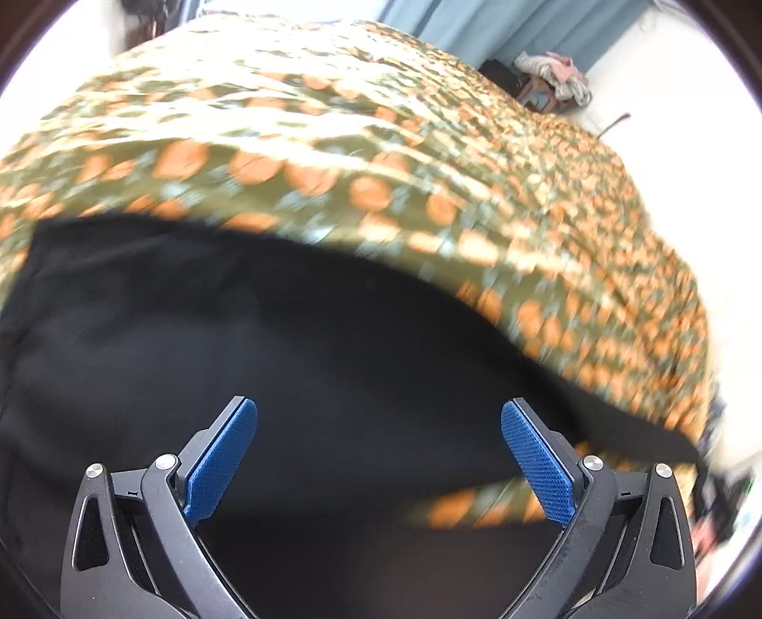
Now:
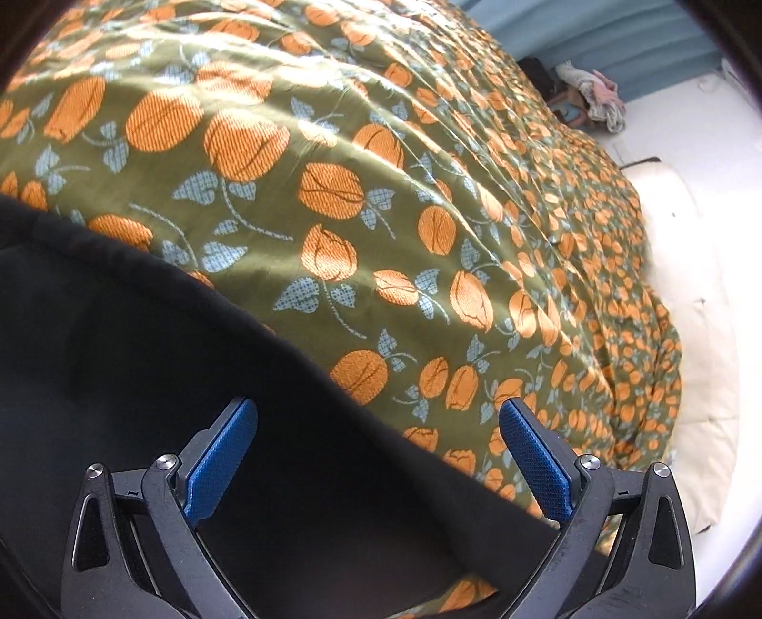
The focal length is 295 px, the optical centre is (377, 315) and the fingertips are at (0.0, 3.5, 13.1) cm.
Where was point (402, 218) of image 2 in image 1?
[415, 205]
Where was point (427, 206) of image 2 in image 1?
[428, 196]
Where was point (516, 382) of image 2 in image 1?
[533, 307]
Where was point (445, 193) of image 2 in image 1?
[441, 186]
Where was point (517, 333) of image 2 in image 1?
[519, 270]
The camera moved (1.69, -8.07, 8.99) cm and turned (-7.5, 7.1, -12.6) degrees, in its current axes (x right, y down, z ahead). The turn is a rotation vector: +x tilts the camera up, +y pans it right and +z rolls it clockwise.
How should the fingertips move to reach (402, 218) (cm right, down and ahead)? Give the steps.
Same point in image 1: (415, 205)
Lens distortion: too large to triangulate
Depth ~ 19.2 cm
Right of the camera ~ 1.7 cm
Down from the camera ~ -6.6 cm
Offset = (right, down, depth) - fingertips = (1.7, -6.6, 19.2) - (0.0, 3.5, 13.1) = (1.7, -10.1, 6.1) cm
Between the fingers? no
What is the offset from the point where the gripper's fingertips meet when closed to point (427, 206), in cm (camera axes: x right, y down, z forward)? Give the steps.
Same point in image 1: (428, 196)
Lens distortion: too large to triangulate
Depth ~ 20.4 cm
Right of the camera ~ 3.7 cm
Down from the camera ~ -8.0 cm
Offset = (right, down, depth) - fingertips = (3.7, -8.0, 20.4) - (0.0, 3.5, 13.1) = (3.7, -11.5, 7.3) cm
Between the fingers? no
